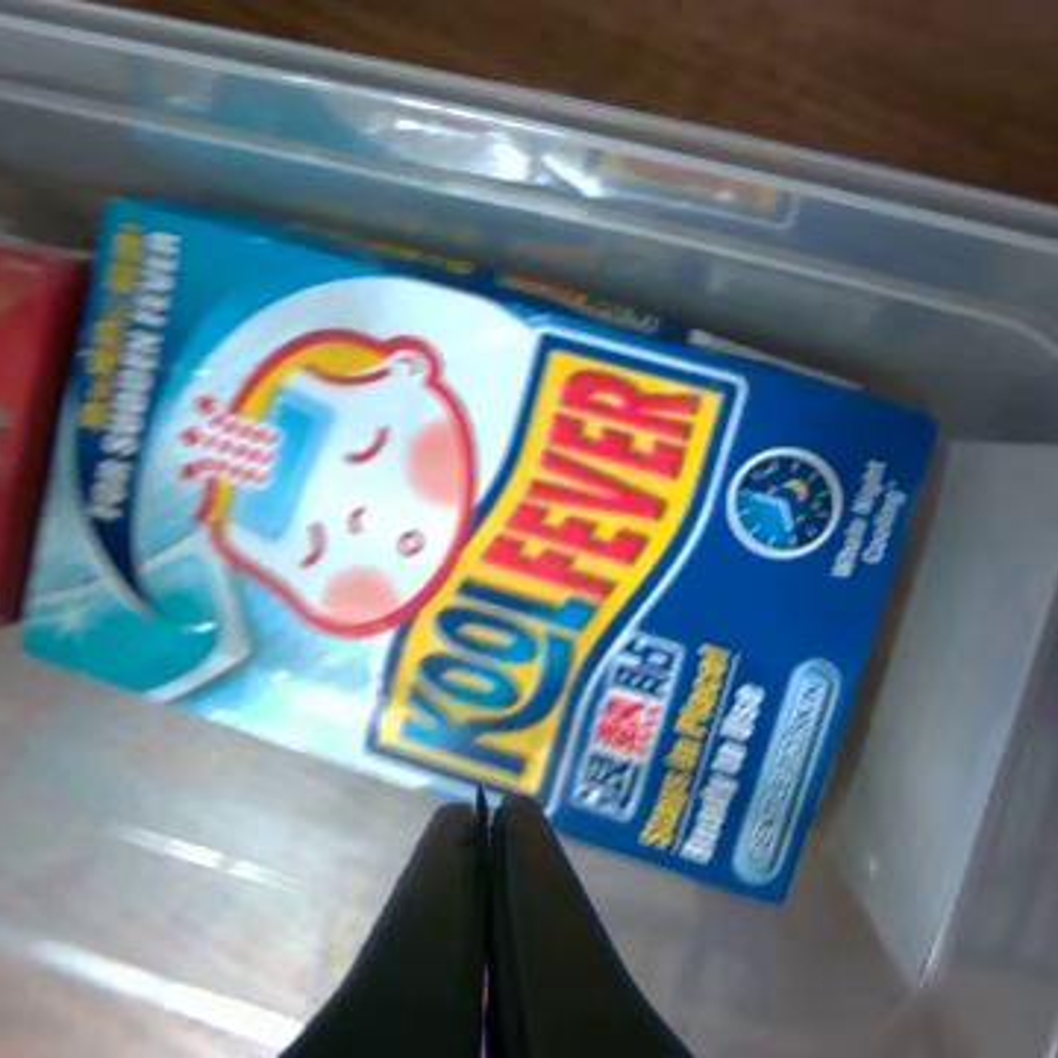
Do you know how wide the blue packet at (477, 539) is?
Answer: The blue packet at (477, 539) has a width of 0.101m.
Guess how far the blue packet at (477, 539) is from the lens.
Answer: The camera is separated from the blue packet at (477, 539) by 0.190m.
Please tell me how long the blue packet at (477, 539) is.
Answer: In real life, the blue packet at (477, 539) is about 0.169m long.
